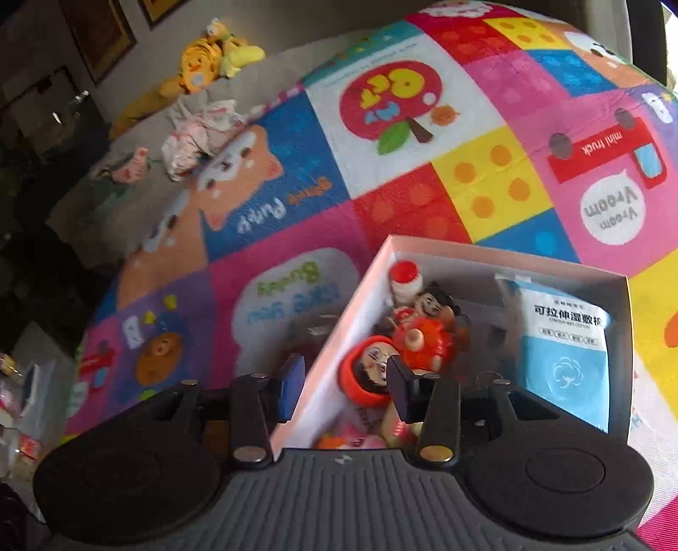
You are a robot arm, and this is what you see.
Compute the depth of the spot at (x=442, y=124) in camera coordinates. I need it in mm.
300

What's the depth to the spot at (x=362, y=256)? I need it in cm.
32.5

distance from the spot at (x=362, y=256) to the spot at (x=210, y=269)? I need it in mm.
189

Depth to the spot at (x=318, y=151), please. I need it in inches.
14.1

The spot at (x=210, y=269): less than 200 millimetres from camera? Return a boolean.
False

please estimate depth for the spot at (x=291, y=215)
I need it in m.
0.355

